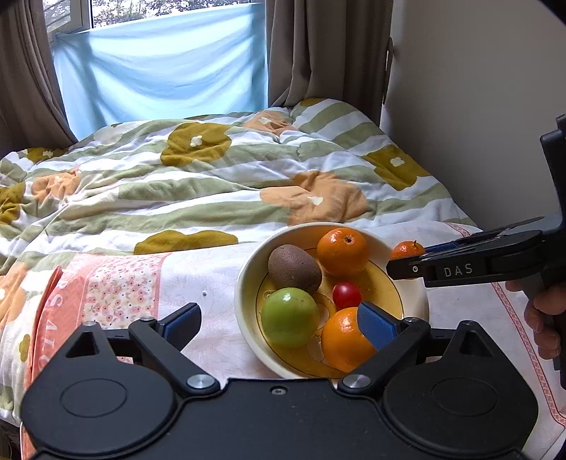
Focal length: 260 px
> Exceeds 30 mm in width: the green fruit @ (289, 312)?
yes
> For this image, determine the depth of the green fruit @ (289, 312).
around 217 mm
